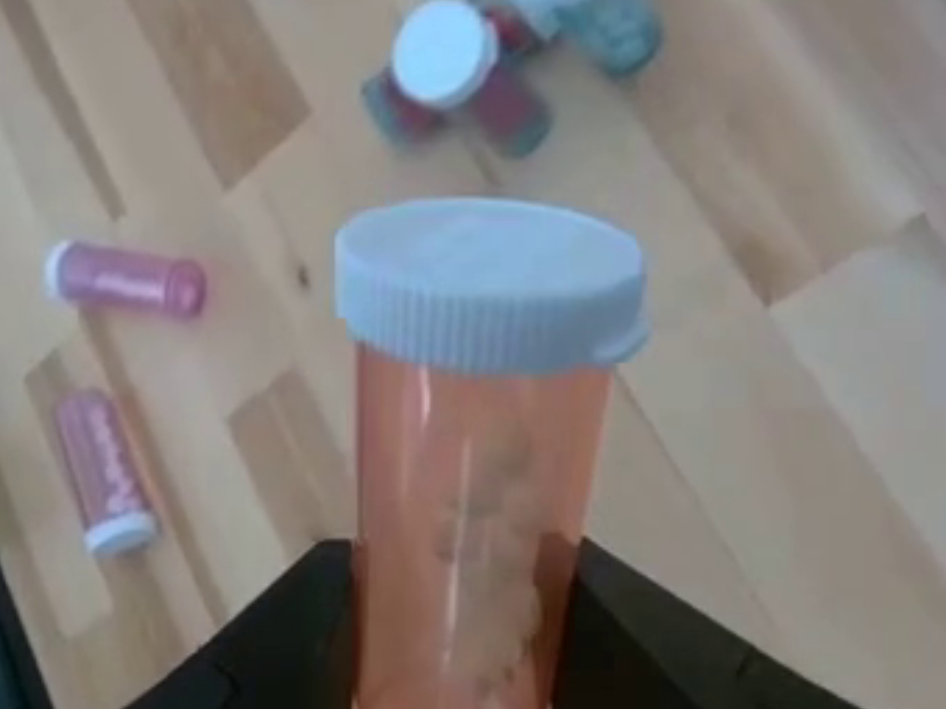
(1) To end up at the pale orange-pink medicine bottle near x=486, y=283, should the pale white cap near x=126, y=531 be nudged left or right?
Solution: right
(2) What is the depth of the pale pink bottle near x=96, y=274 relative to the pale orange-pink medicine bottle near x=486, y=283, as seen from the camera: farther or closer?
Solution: farther
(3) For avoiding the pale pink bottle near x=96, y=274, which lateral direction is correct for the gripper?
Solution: right
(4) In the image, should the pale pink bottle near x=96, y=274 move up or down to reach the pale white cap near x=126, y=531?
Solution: down
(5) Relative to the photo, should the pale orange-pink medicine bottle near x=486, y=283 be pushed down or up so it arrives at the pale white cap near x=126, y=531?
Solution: down
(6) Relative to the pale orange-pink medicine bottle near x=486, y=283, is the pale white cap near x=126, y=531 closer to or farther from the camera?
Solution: farther
